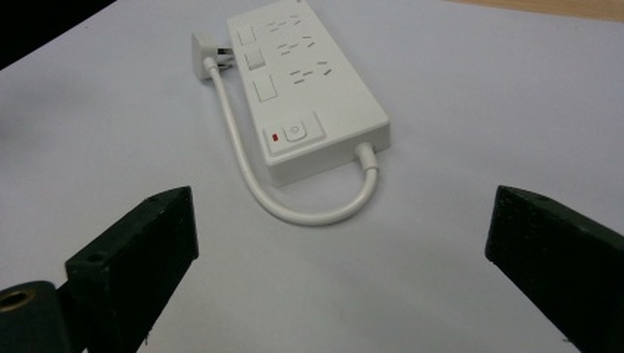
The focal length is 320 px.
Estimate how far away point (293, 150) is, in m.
0.205
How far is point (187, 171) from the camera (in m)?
0.246
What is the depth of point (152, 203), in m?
0.081
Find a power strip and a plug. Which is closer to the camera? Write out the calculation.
Power strip: pixel (320, 115), depth ≈ 22.0 cm
Plug: pixel (205, 44), depth ≈ 28.8 cm
Depths: 22.0 < 28.8
Answer: power strip
